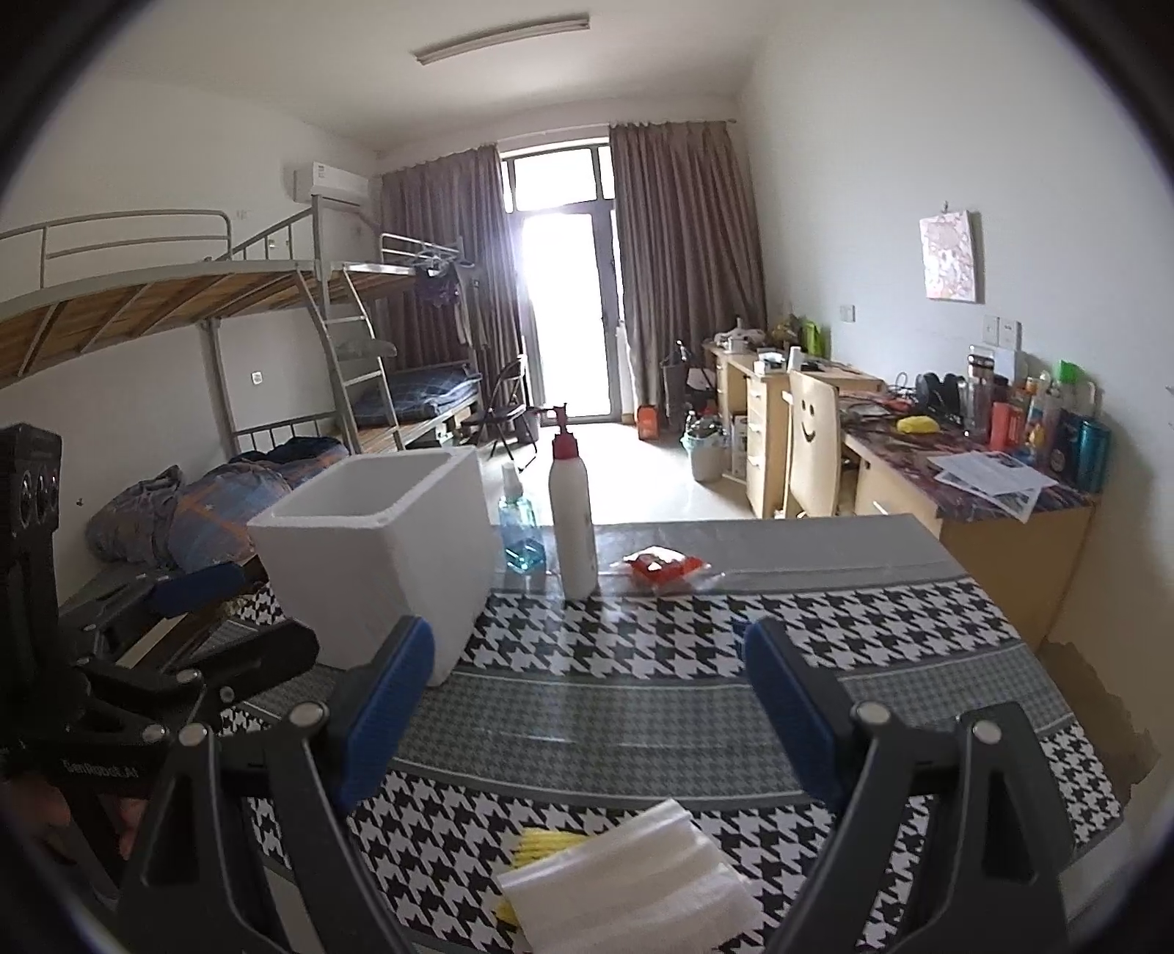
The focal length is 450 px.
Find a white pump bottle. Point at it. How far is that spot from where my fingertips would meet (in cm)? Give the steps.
Where the fingertips would meet: pixel (591, 624), depth: about 12.9 cm
White pump bottle: pixel (573, 514), depth: about 41.2 cm
Ahead = object depth - fingertip depth = 41.2 - 12.9 = 28.3 cm
Right of the fingertips: about -1.4 cm
Down from the fingertips: about -2.3 cm
Distance = sqrt(ahead^2 + right^2 + down^2) = sqrt(28.3^2 + (-1.4)^2 + (-2.3)^2) = 28.4 cm
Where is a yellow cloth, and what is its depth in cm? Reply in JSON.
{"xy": [540, 848], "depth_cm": 19.5}
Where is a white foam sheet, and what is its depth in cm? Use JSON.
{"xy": [632, 885], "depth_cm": 16.6}
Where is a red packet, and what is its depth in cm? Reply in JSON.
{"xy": [665, 569], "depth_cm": 44.0}
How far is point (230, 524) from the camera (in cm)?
105.4
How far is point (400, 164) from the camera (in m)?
3.00
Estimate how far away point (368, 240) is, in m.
3.20
